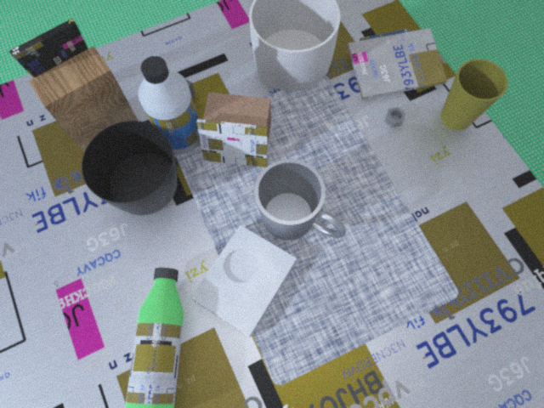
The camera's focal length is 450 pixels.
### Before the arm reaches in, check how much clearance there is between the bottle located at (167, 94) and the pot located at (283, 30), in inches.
5

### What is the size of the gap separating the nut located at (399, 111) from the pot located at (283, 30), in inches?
4

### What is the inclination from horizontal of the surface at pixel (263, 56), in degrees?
89

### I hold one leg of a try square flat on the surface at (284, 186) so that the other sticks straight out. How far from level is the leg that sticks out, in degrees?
5

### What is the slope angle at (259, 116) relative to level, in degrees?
0

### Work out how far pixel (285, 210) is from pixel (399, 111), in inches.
9

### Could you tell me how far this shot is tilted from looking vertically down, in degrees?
21

